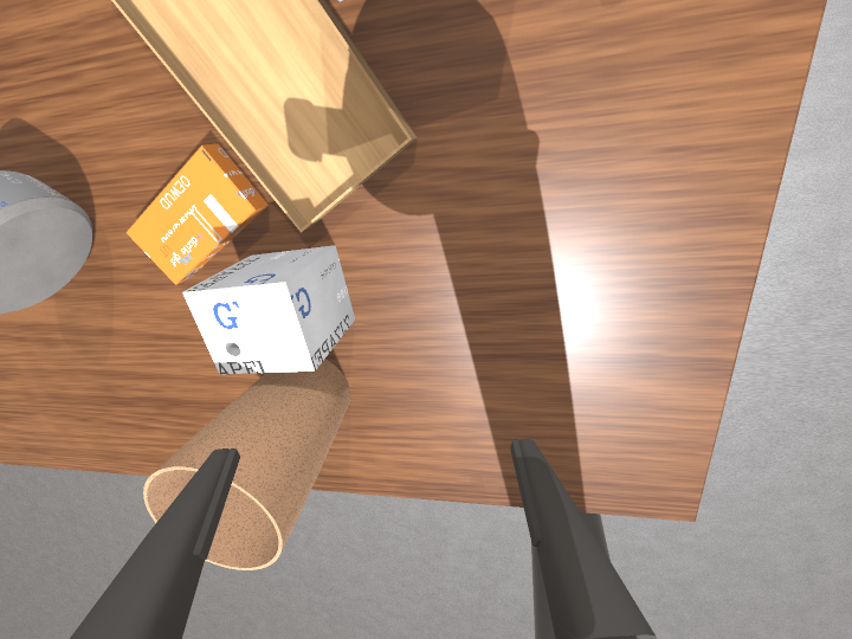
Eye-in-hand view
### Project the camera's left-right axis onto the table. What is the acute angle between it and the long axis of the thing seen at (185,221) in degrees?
37

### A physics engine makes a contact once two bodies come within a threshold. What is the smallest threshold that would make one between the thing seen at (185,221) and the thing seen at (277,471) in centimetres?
8.3

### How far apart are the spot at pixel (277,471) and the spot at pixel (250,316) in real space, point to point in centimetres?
8.1

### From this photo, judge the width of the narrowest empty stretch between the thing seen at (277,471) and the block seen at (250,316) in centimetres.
1.9

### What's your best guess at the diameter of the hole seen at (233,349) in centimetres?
0.9

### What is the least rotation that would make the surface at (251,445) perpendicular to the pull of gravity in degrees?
87

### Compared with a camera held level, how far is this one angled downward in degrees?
61

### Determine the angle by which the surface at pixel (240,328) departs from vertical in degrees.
90

